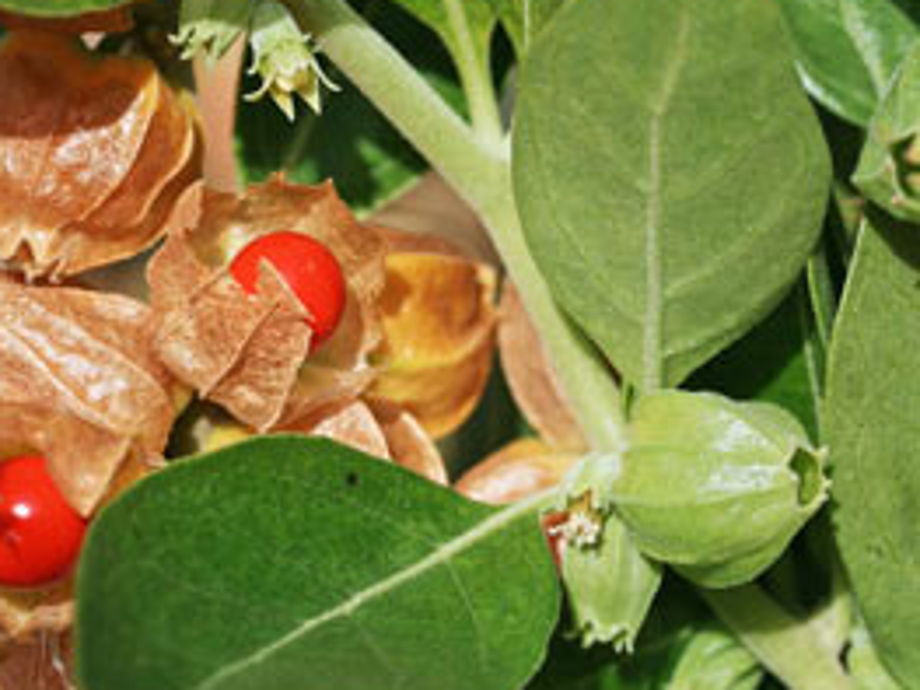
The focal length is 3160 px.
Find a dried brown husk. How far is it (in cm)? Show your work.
Position in the image: (267, 316)
Endpoints: (222, 190), (299, 415)
Size in pixels = sqrt((299 - 222)**2 + (415 - 190)**2) = 238 px
Physical size ~ 1.7 cm
Distance = focal length * physical size / size in pixels = 3160 * 1.7 / 238 = 22.6 cm
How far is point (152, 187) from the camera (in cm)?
24.0
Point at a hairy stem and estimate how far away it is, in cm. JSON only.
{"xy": [466, 180], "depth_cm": 23.2}
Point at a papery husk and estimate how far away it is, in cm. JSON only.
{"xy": [68, 152], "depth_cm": 23.6}
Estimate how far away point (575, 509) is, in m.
0.227
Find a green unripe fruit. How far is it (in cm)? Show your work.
Position in the image: (718, 485)
Endpoints: (620, 471), (823, 499)
Size in pixels = sqrt((823 - 620)**2 + (499 - 471)**2) = 205 px
Physical size ~ 1.4 cm
Distance = focal length * physical size / size in pixels = 3160 * 1.4 / 205 = 21.6 cm
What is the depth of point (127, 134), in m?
0.237
